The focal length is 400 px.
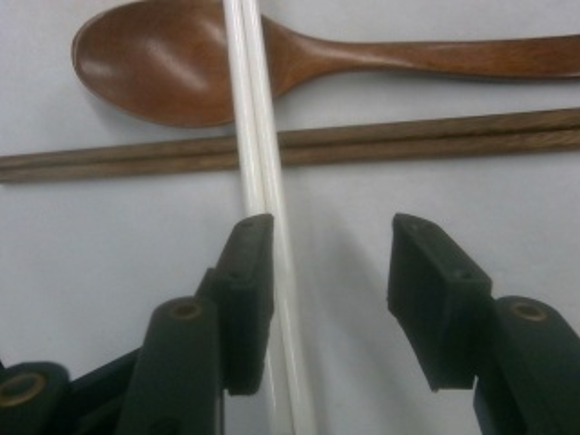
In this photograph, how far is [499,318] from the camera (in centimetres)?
6.5

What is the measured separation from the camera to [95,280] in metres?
0.133

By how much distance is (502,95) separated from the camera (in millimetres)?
137

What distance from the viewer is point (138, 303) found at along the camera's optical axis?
0.434 feet

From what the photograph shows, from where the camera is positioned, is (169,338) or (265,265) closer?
(169,338)

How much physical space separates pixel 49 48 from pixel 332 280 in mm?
127

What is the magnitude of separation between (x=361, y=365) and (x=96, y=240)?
98 mm

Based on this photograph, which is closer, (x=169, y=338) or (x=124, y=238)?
(x=169, y=338)

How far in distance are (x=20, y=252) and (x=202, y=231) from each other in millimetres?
61

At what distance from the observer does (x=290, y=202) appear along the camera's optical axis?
0.134 metres

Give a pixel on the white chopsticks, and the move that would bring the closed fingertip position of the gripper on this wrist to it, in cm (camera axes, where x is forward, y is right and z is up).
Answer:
[263, 154], offset (1.4, -1.9, 2.7)

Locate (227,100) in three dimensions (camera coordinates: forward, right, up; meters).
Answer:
(0.123, -0.019, 0.036)

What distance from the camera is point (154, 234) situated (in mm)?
134

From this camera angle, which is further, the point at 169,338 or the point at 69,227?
the point at 69,227

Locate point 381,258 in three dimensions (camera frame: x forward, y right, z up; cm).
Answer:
(13.3, 3.1, -1.4)

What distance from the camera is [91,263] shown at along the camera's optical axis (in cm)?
13.3

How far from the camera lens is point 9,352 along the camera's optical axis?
0.131 m

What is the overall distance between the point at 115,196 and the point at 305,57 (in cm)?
7.8
